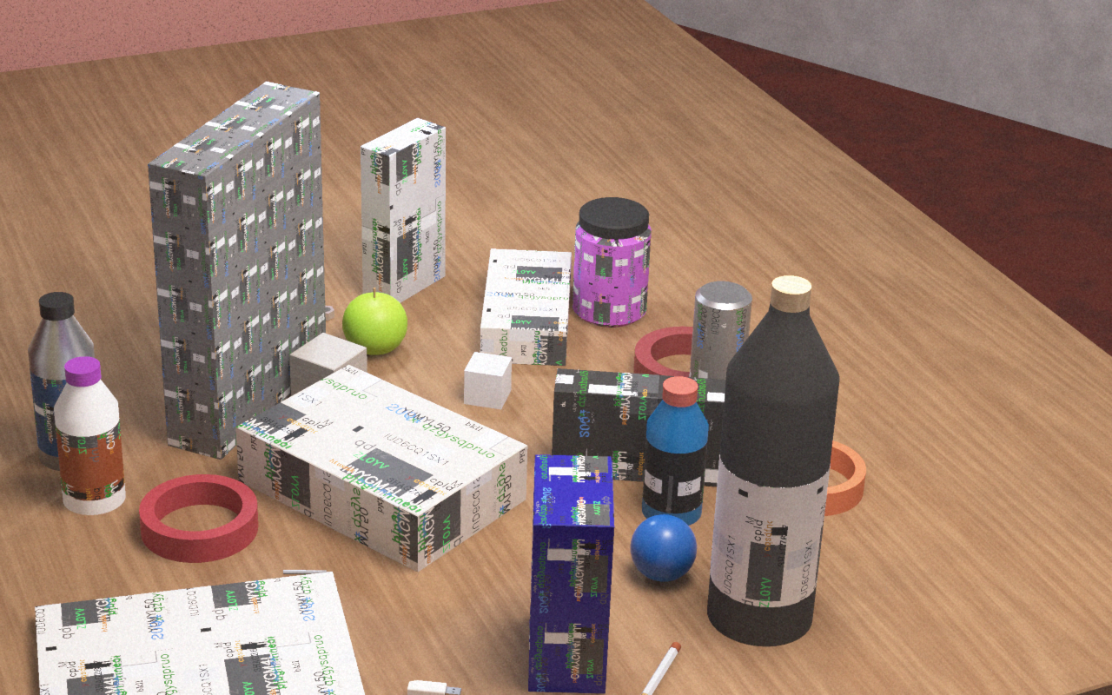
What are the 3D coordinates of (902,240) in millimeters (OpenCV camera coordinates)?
(389, -121, 2386)

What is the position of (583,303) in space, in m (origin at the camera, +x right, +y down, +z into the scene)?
(0.028, -0.045, 2.183)

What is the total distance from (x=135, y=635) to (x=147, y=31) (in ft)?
4.19

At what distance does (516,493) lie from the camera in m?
1.89

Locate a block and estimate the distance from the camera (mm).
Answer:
[487, 380], 2030 mm

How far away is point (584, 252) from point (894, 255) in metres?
0.40

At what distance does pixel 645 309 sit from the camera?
2.20 metres

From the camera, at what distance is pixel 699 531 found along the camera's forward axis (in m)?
1.87

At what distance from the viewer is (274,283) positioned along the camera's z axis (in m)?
1.97

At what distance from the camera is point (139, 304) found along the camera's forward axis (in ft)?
7.22

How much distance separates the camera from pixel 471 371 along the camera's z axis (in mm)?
2030

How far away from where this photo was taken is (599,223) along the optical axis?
213.5cm

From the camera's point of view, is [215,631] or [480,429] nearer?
[215,631]

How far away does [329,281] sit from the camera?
7.406ft

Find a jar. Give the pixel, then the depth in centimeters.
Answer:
[612,261], 214.6 centimeters

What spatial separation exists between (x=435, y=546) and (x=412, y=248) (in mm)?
480

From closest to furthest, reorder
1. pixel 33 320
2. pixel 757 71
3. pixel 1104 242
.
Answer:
pixel 33 320
pixel 1104 242
pixel 757 71

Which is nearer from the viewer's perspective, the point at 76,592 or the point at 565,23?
the point at 76,592

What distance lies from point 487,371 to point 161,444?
314 mm
